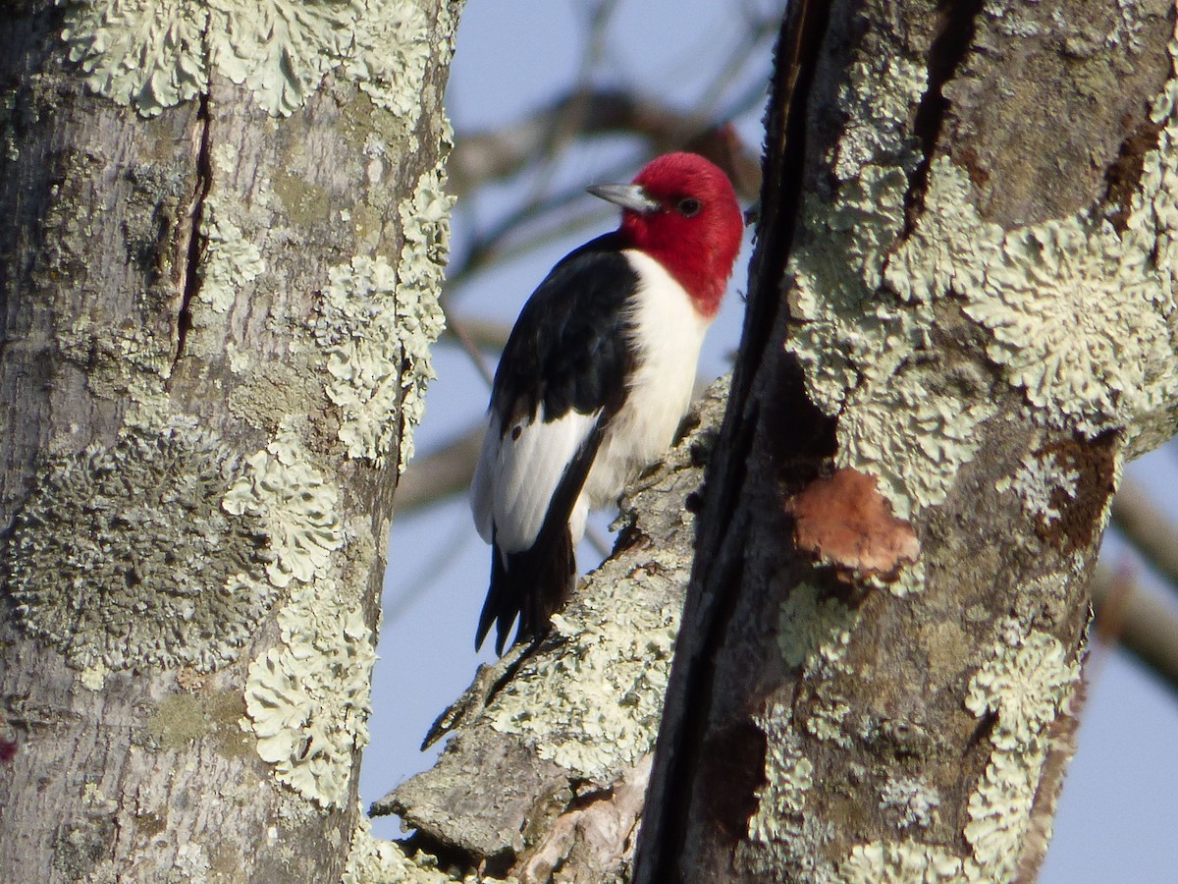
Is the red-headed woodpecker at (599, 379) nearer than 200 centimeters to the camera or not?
Yep

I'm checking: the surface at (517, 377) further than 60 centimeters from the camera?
Yep

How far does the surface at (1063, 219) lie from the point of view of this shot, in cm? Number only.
37.1

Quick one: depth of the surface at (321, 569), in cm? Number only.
43.2

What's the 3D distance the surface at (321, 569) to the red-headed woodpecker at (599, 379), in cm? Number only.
33.6

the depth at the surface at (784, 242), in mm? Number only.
380

